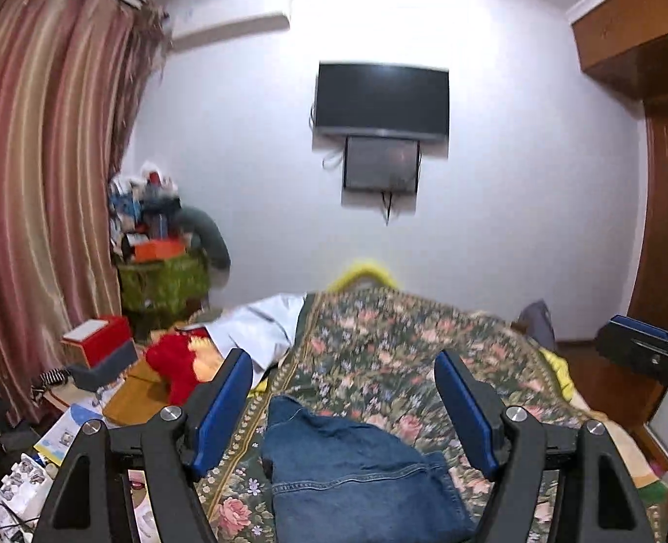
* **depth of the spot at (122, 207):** 1.45 m.
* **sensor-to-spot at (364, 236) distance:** 1.71 m.
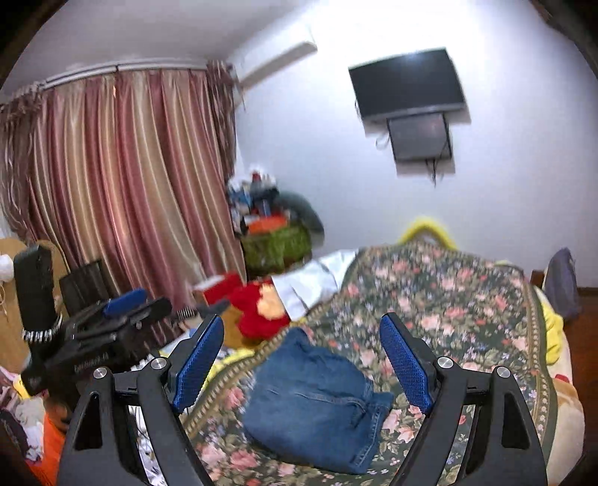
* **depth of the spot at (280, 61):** 1.47 m.
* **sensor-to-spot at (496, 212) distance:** 1.08 m.
